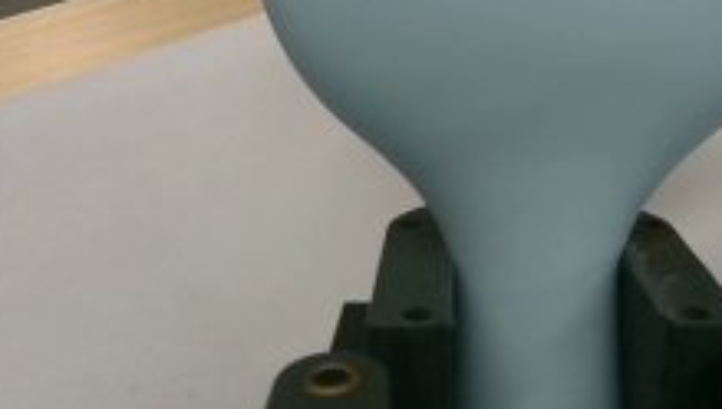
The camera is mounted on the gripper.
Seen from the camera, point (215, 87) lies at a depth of 0.322 meters.
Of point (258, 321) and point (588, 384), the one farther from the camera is point (258, 321).
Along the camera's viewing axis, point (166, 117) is 0.310 meters out.
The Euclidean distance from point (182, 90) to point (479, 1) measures 0.266 meters.
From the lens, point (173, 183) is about 0.282 meters away.
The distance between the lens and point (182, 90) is 0.321 meters.
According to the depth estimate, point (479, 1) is 0.070 meters from the camera.
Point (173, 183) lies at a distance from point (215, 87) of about 0.059 meters.
